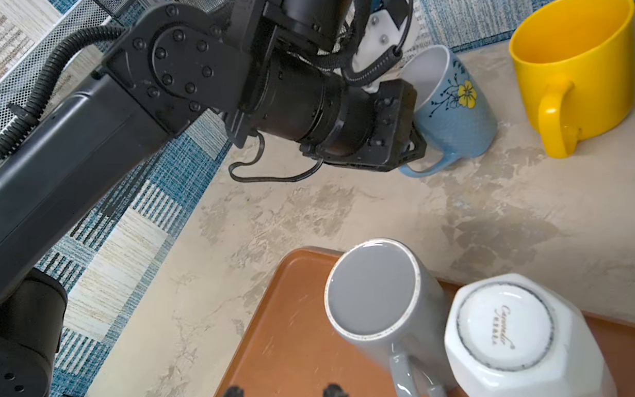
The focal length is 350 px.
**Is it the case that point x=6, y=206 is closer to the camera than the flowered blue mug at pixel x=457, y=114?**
Yes.

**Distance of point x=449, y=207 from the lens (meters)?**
0.398 meters.

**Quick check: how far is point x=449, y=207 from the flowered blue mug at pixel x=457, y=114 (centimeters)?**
9.6 centimeters.

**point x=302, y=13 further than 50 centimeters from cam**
No.

